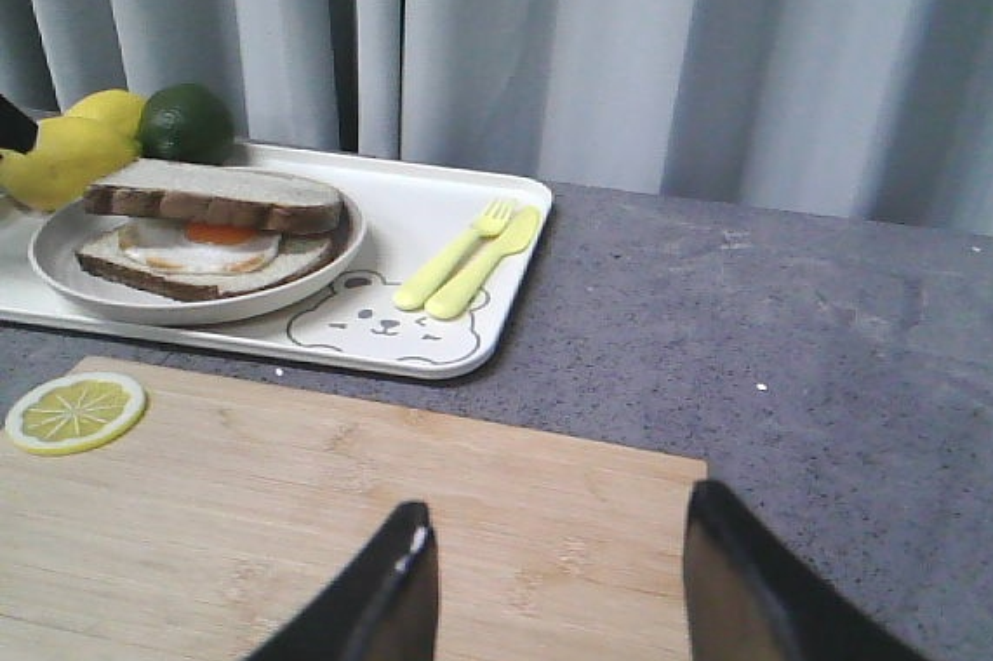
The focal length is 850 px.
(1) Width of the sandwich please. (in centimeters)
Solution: Around 14.0 cm
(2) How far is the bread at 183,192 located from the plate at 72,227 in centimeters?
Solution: Around 9.3 cm
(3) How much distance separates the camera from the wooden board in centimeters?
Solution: Around 34.8 cm
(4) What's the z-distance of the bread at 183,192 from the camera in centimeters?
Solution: Around 51.1 cm
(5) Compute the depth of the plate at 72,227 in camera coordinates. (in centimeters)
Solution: Around 54.6 cm
